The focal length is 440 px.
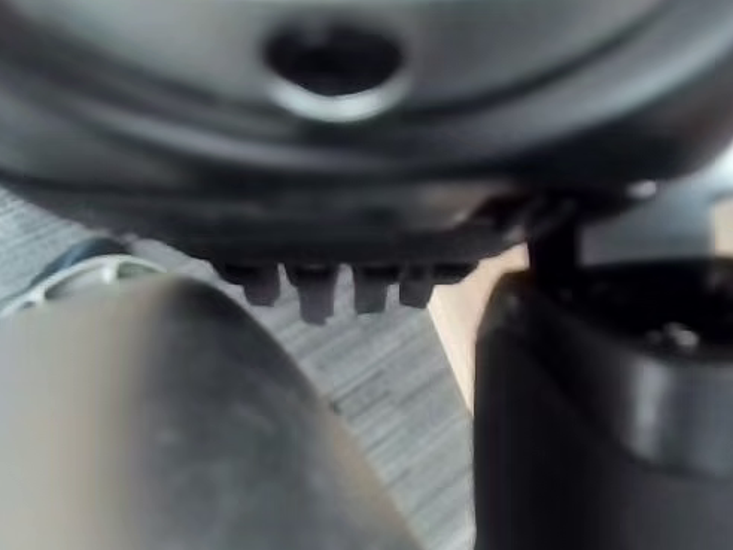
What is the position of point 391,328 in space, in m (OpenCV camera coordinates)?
(0.039, 0.088, 0.693)

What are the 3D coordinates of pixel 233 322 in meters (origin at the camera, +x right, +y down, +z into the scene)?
(-0.025, 0.009, 0.083)

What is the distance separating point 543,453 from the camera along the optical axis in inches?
2.18

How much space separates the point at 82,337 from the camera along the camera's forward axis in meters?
0.071

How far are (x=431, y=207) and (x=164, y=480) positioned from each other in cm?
4.7

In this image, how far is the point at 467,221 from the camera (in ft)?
0.203

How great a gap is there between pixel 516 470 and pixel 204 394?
4.6cm

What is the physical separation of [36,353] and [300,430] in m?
0.044

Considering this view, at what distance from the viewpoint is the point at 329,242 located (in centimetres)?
7.0

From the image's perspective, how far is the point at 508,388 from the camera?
0.200 feet

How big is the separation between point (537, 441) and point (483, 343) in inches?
0.63

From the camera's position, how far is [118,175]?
0.054 metres

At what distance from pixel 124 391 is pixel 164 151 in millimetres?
34

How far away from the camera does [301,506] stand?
52mm

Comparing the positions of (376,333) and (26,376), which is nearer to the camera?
(26,376)

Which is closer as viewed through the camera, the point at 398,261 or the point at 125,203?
the point at 125,203

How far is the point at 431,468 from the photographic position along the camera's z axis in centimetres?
73.9

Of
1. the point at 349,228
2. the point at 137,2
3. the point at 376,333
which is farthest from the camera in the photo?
the point at 376,333

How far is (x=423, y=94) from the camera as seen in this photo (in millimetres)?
49

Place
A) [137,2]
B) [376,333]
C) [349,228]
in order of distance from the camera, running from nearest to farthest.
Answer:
1. [137,2]
2. [349,228]
3. [376,333]

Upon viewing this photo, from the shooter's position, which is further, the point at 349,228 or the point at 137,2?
the point at 349,228

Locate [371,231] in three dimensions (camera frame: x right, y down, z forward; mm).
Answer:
(1, -6, 65)

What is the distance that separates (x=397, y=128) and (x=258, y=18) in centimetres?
1.7
